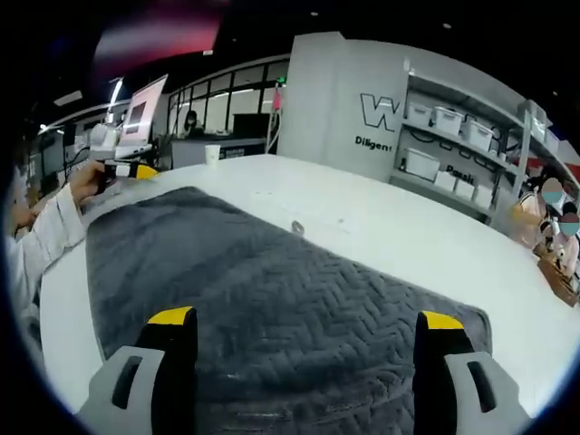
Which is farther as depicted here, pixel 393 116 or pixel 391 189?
pixel 393 116

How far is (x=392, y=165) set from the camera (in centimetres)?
215.9

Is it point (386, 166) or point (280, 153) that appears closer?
point (386, 166)

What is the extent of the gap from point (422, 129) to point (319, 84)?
1.59 meters

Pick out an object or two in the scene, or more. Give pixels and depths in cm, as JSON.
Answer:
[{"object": "small cup", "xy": [212, 154], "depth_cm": 72.6}]

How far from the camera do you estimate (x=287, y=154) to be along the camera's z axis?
9.170ft

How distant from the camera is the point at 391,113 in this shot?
6.505 feet

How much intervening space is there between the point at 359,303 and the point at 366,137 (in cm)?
257.7

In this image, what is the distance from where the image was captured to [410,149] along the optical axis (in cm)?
174.2

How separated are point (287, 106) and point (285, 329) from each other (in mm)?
2969

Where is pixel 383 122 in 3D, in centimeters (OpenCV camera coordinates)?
(109.5, -135.7, 209.2)

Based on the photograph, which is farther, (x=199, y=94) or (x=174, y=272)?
(x=199, y=94)

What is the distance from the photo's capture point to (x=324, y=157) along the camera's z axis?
261.8 centimetres

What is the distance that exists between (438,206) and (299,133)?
2361 mm

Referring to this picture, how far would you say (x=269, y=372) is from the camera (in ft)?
0.41

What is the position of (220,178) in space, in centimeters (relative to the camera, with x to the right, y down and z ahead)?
(-26.1, -15.4, 57.9)

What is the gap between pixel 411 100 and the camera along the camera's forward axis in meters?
1.73

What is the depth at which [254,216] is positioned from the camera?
0.37 m
